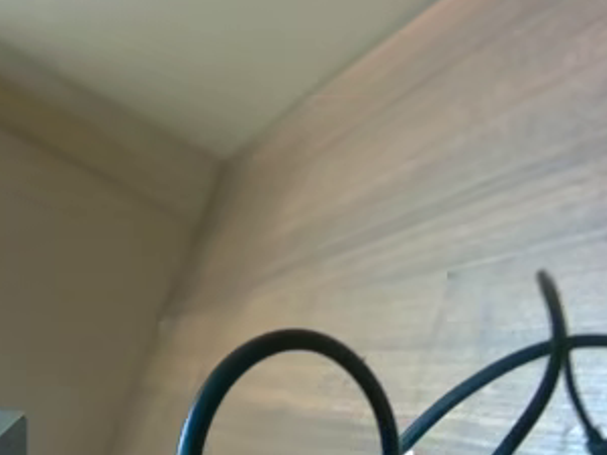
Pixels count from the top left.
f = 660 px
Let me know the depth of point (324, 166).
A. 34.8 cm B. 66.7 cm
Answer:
B
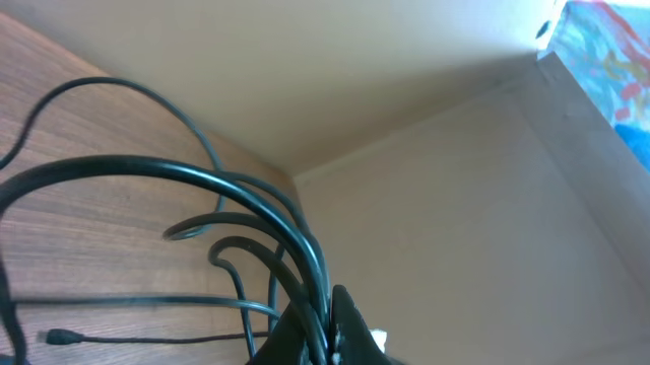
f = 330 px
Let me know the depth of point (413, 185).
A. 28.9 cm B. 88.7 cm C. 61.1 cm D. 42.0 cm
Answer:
B
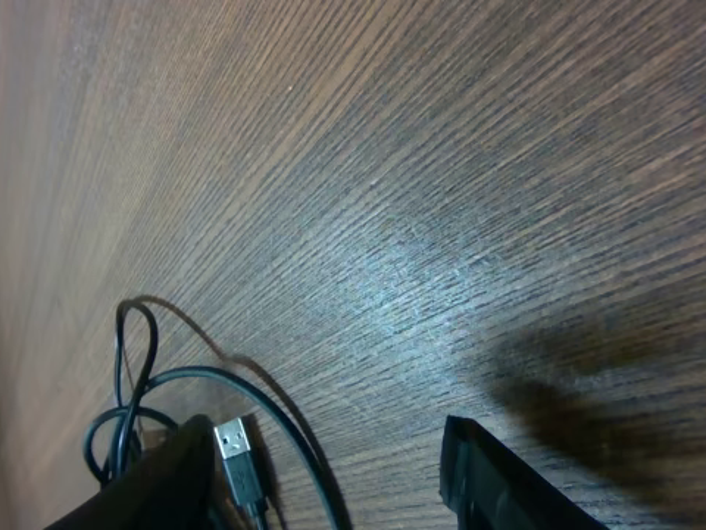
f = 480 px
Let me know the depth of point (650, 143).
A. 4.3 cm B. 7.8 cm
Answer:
B
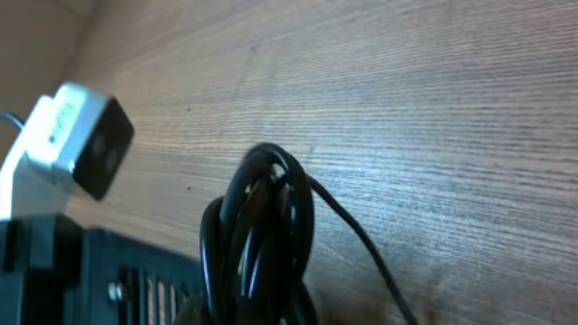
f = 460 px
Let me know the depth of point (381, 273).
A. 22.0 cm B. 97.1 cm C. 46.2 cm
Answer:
A
